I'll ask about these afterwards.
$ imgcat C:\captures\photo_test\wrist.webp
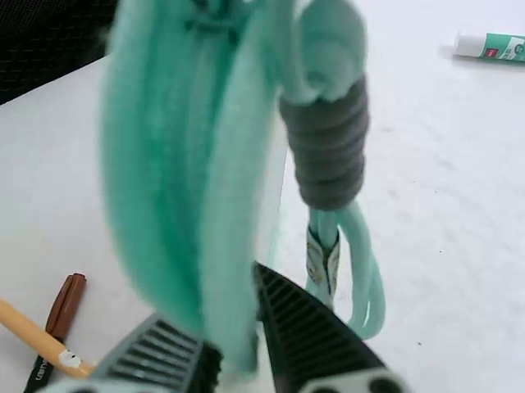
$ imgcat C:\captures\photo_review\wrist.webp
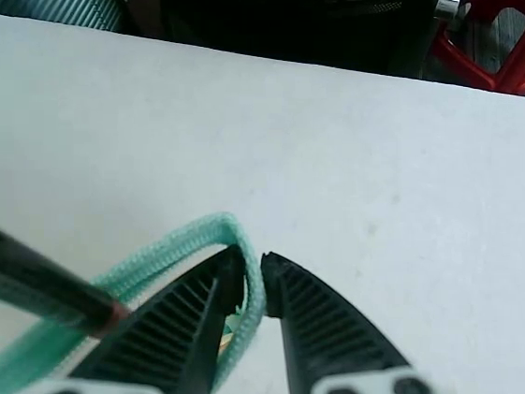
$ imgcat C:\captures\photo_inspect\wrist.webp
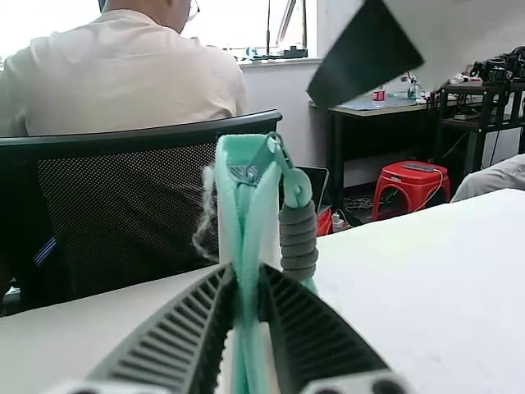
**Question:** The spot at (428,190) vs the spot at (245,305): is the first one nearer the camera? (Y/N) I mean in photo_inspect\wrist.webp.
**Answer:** N

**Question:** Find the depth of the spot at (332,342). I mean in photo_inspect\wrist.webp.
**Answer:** 9.7 centimeters

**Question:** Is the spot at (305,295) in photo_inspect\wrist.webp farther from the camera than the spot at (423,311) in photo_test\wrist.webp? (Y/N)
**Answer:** N

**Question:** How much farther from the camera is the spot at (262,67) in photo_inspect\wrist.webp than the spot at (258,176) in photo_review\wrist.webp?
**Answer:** 211.4 centimeters

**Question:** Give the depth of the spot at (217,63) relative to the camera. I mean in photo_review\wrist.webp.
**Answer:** 34.3 centimeters

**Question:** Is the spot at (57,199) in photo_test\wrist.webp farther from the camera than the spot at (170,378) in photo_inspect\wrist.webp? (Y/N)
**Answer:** Y

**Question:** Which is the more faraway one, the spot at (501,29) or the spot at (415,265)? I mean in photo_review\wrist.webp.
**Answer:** The spot at (501,29)

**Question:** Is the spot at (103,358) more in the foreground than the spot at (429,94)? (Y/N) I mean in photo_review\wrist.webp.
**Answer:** Y

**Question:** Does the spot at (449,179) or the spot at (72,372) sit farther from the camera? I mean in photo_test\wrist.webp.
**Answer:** The spot at (449,179)

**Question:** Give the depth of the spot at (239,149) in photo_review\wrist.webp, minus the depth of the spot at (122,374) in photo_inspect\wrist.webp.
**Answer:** 23.8 centimeters

